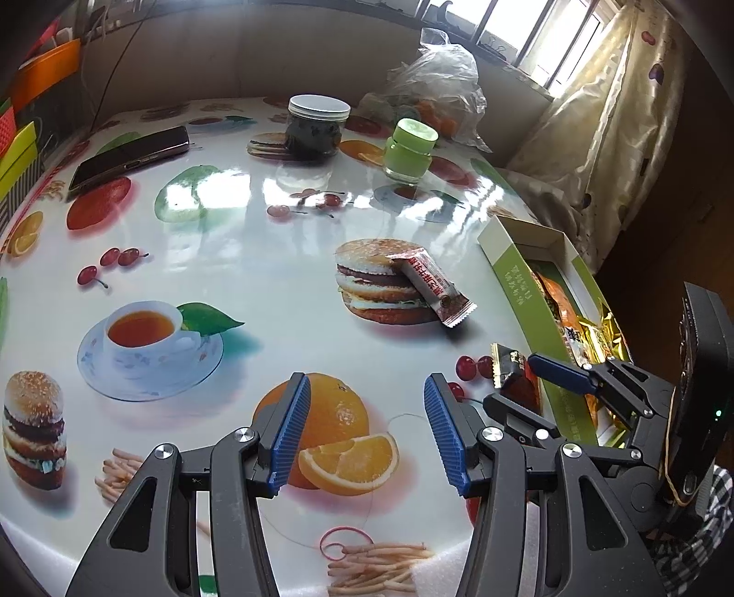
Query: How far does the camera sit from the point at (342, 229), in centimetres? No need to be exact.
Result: roughly 23 cm
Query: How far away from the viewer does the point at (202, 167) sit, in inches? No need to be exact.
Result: roughly 9 in
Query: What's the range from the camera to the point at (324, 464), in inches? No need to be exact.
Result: roughly 5 in
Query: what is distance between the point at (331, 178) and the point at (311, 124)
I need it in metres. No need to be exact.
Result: roughly 0.07 m
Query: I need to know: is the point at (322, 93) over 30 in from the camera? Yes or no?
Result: no
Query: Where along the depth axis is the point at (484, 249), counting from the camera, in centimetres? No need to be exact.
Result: roughly 26 cm
